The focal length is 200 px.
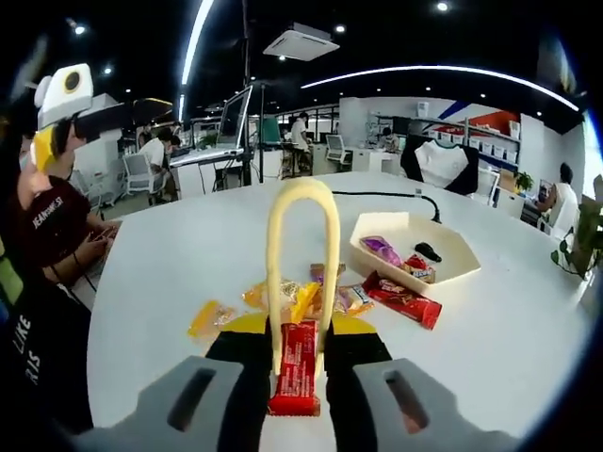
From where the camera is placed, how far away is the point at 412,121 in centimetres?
287.6

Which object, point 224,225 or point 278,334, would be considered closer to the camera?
point 278,334

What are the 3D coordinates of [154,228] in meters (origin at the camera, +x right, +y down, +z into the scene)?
(-0.309, 0.009, 0.341)

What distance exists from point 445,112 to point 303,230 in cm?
548.1

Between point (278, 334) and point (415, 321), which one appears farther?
point (415, 321)

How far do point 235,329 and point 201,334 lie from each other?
0.088 metres

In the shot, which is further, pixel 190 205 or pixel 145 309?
pixel 190 205

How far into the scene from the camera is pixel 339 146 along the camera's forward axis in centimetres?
348.0

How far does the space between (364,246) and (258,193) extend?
1.221 ft

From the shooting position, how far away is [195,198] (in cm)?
52.6

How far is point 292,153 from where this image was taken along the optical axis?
4314 millimetres

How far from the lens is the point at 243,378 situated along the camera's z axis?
0.049 metres

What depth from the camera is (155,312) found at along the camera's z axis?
0.156 meters

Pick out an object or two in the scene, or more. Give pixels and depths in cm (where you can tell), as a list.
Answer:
- person (52, 226)
- red wrapped bar (296, 369)
- white table (188, 254): 26.4 cm
- long red packet (405, 299): 17.2 cm
- white hexagonal tray (371, 256): 21.5 cm

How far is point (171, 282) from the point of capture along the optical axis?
0.671 feet

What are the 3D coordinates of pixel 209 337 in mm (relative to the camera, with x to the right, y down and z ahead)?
(-75, 96, 135)

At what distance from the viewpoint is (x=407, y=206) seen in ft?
1.575

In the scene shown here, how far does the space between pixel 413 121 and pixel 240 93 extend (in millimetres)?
3545
